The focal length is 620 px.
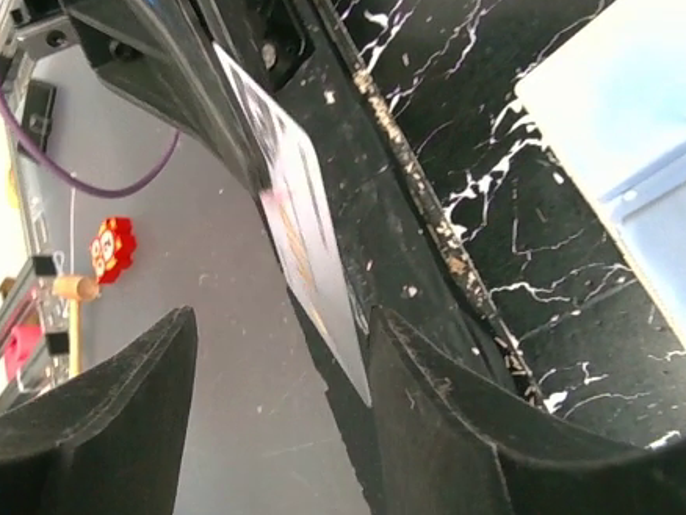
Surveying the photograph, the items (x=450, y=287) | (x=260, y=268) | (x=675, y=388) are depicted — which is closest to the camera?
(x=675, y=388)

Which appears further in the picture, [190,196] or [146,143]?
[146,143]

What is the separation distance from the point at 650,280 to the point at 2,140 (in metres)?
2.851

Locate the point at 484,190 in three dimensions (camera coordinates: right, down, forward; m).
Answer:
(0.076, -0.036, 0.338)

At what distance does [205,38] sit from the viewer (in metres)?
0.137

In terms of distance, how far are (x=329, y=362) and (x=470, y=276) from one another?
4.76 inches

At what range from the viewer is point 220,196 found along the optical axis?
506 mm

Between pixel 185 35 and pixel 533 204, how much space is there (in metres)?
0.226

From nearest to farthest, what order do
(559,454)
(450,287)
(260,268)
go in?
(559,454) < (450,287) < (260,268)

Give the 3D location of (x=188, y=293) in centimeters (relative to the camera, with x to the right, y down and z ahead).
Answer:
(-13.7, 3.2, 53.6)

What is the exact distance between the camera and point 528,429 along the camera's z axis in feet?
0.260

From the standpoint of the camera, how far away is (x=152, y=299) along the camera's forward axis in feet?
1.902

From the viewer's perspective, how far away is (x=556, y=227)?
310mm

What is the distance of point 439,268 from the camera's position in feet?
1.183

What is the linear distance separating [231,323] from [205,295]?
0.135 feet

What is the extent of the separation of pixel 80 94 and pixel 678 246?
66.9cm

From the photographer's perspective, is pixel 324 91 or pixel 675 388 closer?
pixel 675 388

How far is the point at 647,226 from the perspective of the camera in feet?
0.901

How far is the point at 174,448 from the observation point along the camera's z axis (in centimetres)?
11.9

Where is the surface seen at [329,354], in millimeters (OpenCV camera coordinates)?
(-10, 65, 414)

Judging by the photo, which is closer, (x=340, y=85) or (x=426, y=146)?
(x=426, y=146)

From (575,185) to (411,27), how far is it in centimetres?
14.3

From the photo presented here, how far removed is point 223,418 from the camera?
0.495 meters
